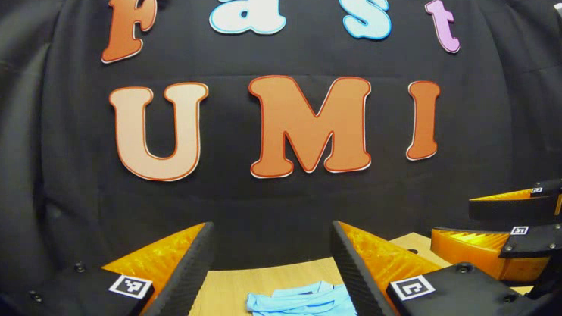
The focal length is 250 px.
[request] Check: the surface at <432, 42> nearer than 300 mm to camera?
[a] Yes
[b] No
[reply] [b] No
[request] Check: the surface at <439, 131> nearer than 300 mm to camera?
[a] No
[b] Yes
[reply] [a] No
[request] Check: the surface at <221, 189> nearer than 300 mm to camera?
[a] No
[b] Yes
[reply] [a] No
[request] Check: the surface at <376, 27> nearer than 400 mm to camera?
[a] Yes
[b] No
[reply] [b] No
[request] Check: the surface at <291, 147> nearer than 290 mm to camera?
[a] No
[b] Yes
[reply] [a] No
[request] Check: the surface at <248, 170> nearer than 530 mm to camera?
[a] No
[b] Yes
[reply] [a] No
